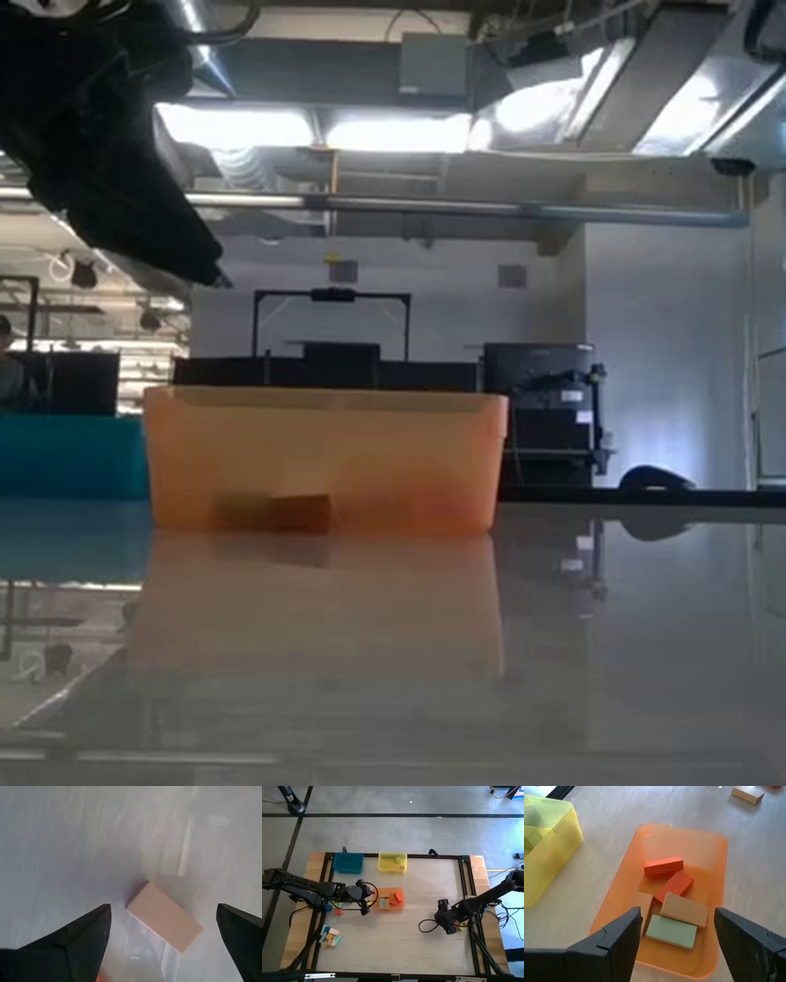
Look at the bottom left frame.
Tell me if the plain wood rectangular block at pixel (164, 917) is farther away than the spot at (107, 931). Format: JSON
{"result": true}
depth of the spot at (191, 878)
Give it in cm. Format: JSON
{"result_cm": 15.1}
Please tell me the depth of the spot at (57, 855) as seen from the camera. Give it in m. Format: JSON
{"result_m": 0.145}
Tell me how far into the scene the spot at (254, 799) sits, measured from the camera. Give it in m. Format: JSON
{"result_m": 0.146}
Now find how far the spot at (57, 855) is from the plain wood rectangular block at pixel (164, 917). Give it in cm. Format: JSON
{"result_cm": 9.8}
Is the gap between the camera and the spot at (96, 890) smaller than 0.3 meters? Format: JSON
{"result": true}
